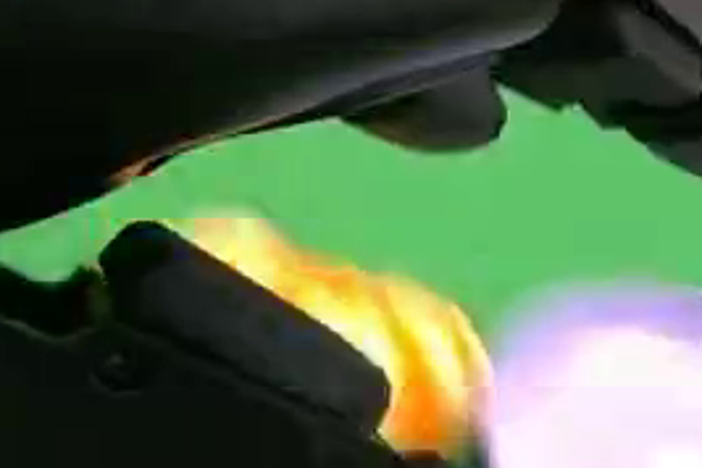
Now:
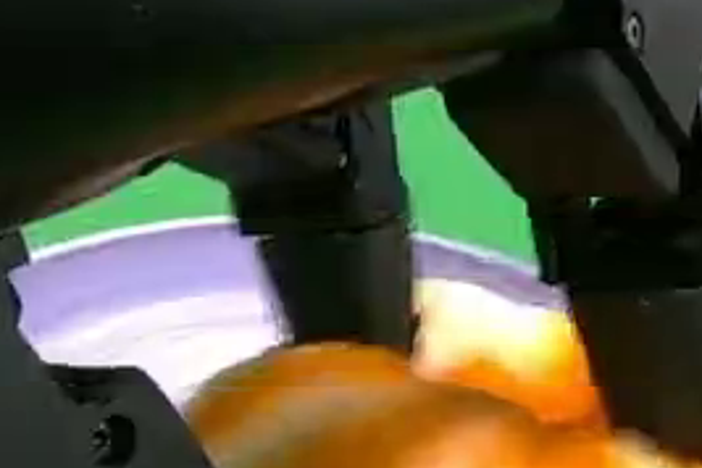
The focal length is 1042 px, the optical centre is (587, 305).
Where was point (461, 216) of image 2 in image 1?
out of view
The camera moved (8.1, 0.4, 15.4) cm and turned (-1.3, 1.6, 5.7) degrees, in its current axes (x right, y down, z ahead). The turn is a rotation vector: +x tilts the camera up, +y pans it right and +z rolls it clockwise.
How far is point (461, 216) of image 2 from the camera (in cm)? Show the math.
In image 1: out of view, so can't triangulate
Depth ≈ 33.1 cm
